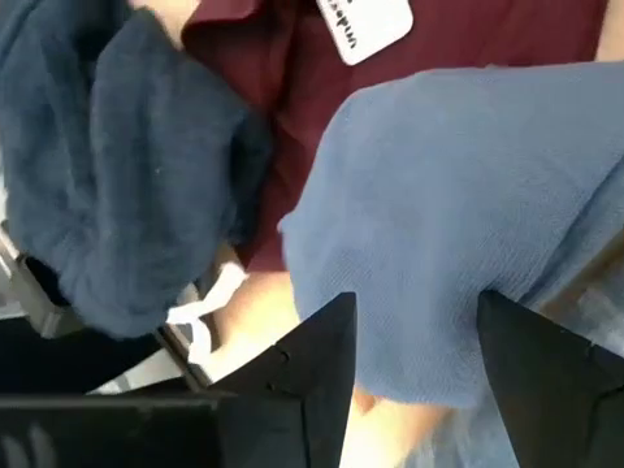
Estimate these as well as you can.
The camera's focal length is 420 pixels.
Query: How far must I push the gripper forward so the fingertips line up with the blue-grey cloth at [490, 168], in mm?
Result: 10 millimeters
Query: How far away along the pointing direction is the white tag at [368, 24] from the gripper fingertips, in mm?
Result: 89 millimeters
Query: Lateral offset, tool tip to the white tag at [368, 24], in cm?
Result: 1.3 centimeters to the left
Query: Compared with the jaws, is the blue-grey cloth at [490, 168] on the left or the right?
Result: right
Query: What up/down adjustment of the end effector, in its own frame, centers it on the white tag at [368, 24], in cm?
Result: 7.6 centimeters up
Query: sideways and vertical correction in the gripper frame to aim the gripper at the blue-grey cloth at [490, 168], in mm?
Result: 19 millimeters to the right / 34 millimeters up
